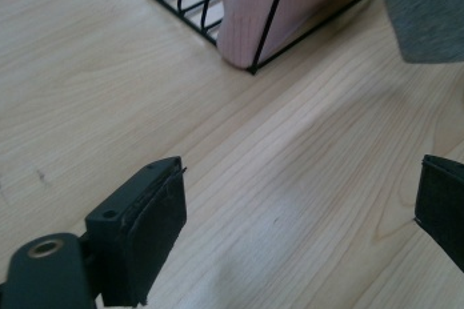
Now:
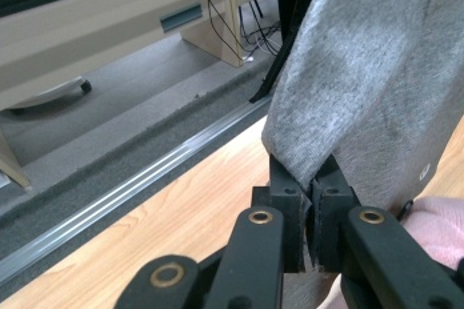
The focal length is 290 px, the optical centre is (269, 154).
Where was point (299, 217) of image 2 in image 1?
on the gripper
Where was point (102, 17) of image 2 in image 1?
out of view
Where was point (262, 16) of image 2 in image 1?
out of view
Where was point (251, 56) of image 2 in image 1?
out of view
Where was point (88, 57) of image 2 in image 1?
out of view
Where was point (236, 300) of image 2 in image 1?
on the gripper
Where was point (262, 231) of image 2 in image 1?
on the gripper
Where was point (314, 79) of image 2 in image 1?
out of view
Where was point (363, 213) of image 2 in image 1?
on the gripper
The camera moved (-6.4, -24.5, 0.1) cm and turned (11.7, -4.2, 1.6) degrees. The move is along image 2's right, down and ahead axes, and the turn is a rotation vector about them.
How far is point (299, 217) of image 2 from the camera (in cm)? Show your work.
In image 1: it moves with the camera, so can't triangulate
Depth by eye: about 8.7 cm
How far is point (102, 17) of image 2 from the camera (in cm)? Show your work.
In image 1: out of view, so can't triangulate
Depth by eye: about 106.3 cm
